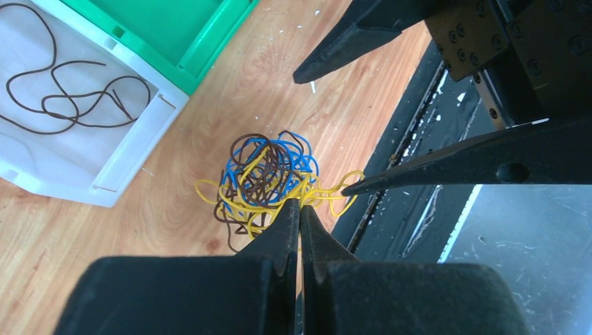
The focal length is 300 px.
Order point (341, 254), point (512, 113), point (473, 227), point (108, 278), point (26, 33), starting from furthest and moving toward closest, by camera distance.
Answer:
1. point (473, 227)
2. point (26, 33)
3. point (512, 113)
4. point (341, 254)
5. point (108, 278)

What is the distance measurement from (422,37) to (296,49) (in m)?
0.16

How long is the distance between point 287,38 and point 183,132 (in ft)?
0.49

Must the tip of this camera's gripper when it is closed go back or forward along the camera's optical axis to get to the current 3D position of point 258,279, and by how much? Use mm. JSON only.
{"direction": "back", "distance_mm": 116}

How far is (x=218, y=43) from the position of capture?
271mm

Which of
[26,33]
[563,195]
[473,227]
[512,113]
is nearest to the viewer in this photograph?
[512,113]

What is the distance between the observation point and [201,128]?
1.006 feet

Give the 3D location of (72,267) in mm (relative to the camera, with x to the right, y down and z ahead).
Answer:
(-219, 93, 285)

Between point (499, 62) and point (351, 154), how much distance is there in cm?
22.0

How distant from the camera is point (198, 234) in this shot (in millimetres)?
315

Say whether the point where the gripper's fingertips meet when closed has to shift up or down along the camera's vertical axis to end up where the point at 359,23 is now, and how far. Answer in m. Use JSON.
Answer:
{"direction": "up", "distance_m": 0.081}

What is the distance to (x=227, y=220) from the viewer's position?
1.046 ft

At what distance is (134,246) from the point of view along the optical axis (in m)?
0.30

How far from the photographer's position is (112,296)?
3.2cm

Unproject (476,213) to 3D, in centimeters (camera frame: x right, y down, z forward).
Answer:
(23.9, 5.8, 40.9)

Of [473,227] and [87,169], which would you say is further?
[473,227]

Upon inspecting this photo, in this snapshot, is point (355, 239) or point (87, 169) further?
point (355, 239)

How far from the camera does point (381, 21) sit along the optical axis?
13.3cm

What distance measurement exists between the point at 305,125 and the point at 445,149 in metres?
0.22

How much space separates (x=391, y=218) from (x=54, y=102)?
37.2 centimetres

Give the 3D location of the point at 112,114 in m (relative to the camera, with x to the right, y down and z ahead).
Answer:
(-0.178, -0.052, 0.281)

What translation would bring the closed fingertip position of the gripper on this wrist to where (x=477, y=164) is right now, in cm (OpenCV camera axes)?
(6.5, -2.1, -3.9)

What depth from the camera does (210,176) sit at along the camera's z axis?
1.028ft

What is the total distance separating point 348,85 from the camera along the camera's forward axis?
34.6 centimetres

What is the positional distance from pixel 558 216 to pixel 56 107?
65.1 cm

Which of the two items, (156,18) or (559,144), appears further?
(156,18)

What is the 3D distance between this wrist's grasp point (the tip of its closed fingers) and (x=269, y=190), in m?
0.16
